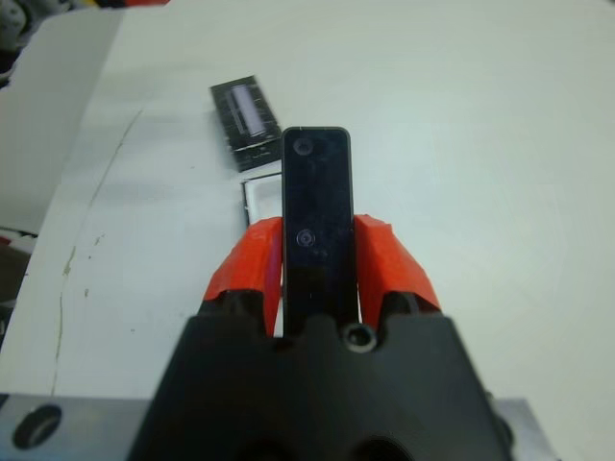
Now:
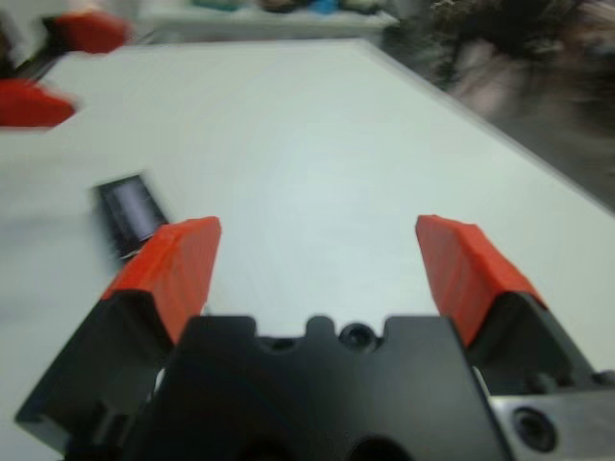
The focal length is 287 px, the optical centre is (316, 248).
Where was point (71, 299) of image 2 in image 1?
[194, 185]
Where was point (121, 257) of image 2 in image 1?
[237, 150]
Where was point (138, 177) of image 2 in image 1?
[252, 78]
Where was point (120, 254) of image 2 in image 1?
[235, 147]
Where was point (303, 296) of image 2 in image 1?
[401, 212]
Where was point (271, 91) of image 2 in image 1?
out of view
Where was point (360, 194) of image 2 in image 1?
[493, 106]
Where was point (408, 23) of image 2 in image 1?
out of view
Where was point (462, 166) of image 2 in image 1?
out of view
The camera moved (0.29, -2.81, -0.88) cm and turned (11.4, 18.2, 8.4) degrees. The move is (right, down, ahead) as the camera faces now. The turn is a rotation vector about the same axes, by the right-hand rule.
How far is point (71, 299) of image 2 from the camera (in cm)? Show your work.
In image 1: (194, 185)
Lens distortion: small
Without the rotation = (194, 185) rotated by (-11.4, -18.2, -8.4) degrees = (63, 266)
Parallax in y = 266 - 299 = -33 px
Pixels from centre = 266 - 248 = 18 px
Depth = (focal length * move down - pixels from centre * move ahead) / parallax = (287 * (-2.81) - 18 * (-0.88)) / (-33) = (-806.47 - (-15.84)) / (-33) = -790.63 / (-33) = 24.0 cm
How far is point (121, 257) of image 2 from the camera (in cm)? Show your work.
In image 1: (237, 150)
Lens distortion: small
Without the rotation = (237, 150) rotated by (-11.4, -18.2, -8.4) degrees = (121, 221)
Parallax in y = 221 - 257 = -36 px
Pixels from centre = 221 - 248 = -27 px
Depth = (focal length * move down - pixels from centre * move ahead) / parallax = (287 * (-2.81) - (-27) * (-0.88)) / (-36) = (-806.47 - 23.76) / (-36) = -830.23 / (-36) = 23.1 cm
